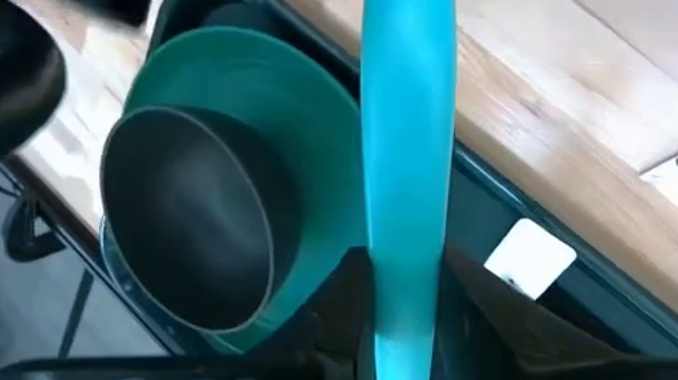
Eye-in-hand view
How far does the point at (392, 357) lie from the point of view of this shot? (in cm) Approx. 11 centimeters
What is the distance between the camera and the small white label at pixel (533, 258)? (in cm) Approx. 26 centimeters
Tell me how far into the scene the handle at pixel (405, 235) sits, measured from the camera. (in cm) Approx. 10 centimeters
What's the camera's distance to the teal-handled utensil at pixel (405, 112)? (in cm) Approx. 9 centimeters
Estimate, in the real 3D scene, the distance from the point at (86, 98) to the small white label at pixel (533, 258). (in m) Approx. 0.43 meters
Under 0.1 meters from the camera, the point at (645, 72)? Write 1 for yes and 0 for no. 0
